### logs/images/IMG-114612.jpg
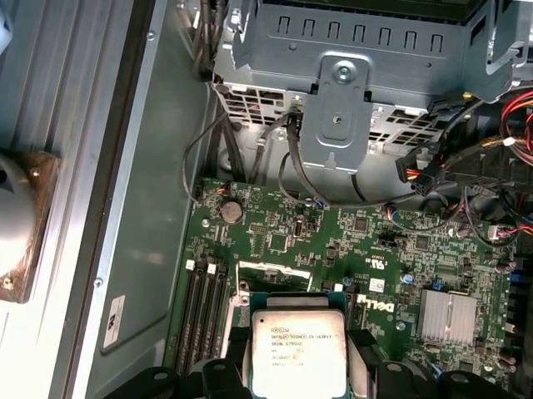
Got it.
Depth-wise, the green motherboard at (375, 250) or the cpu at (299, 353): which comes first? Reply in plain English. The cpu is closer to the camera.
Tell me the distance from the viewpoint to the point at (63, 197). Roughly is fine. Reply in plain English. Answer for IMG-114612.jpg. Roughly 35 cm.
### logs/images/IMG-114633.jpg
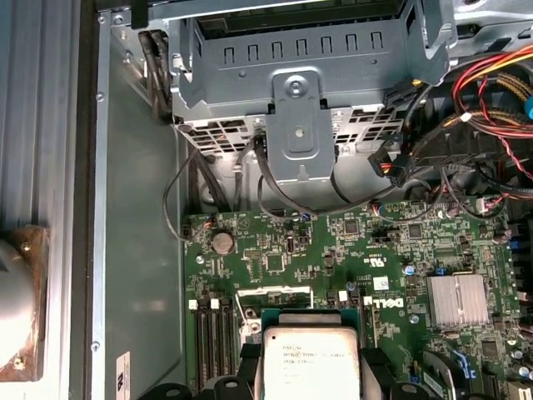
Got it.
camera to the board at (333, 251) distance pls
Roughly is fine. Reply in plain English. 31 cm, roughly.
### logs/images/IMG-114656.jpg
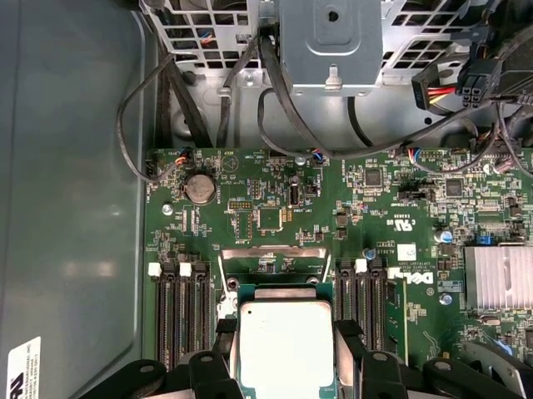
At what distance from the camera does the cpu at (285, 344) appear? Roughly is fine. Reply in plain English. That's 14 cm.
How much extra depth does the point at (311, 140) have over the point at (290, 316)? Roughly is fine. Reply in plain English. About 5 cm.
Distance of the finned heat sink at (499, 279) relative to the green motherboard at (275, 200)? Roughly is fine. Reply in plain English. Roughly 16 cm in a straight line.
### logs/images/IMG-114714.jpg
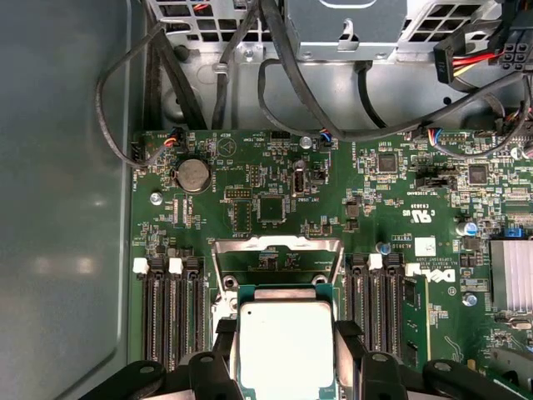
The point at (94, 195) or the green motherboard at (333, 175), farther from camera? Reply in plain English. The green motherboard at (333, 175) is deeper.
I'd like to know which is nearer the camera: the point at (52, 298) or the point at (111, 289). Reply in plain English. Closer: the point at (52, 298)
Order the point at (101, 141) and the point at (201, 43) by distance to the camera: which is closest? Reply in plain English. The point at (101, 141), it seems.
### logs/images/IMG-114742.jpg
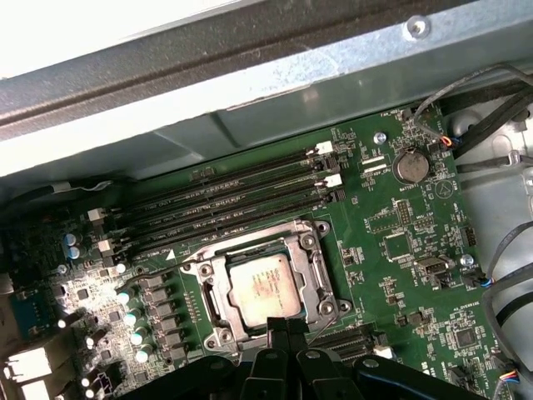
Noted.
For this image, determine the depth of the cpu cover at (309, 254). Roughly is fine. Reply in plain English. Close to 22 cm.
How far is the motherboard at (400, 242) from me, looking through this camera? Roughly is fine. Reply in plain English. The motherboard at (400, 242) sits about 22 cm away.
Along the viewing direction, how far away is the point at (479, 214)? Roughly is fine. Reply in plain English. The camera is 23 cm from the point at (479, 214).
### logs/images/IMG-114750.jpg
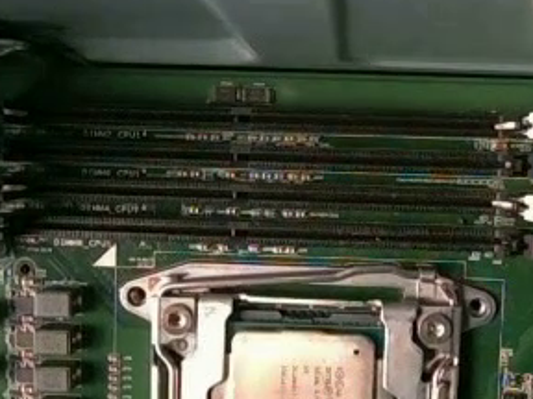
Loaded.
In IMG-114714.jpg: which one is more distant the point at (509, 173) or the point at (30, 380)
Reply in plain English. I'd go with the point at (509, 173).
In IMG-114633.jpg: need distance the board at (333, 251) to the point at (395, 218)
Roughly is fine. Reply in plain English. Approximately 7 cm.
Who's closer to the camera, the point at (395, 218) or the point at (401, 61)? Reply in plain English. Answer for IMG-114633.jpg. That's the point at (401, 61).
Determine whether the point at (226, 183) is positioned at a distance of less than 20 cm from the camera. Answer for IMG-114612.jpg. No
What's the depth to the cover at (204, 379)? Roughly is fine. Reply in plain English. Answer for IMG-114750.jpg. 20 cm.
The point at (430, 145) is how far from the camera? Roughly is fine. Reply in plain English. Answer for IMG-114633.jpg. I'd estimate 24 cm.
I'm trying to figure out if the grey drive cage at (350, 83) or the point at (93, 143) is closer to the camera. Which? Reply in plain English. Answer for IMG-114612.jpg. That's the grey drive cage at (350, 83).
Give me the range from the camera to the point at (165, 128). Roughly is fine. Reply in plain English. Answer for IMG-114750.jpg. Roughly 20 cm.
